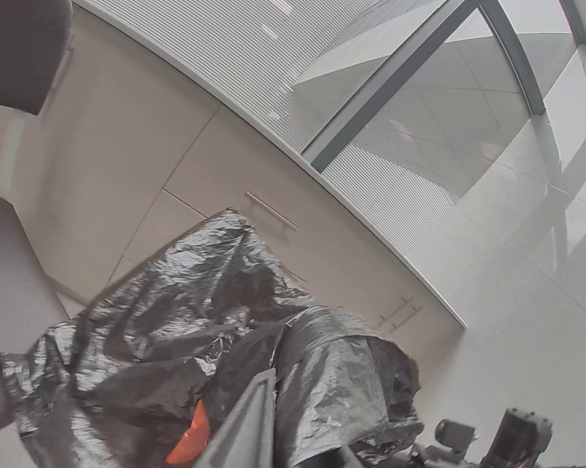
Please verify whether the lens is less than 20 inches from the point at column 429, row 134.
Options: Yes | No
No
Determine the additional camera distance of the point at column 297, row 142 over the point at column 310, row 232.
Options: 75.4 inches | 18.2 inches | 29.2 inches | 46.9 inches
18.2 inches
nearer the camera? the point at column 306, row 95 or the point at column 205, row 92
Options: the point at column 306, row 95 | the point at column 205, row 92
the point at column 205, row 92
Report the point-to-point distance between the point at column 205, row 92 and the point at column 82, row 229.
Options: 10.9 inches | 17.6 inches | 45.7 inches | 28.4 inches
17.6 inches
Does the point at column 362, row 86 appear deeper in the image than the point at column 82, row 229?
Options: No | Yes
Yes
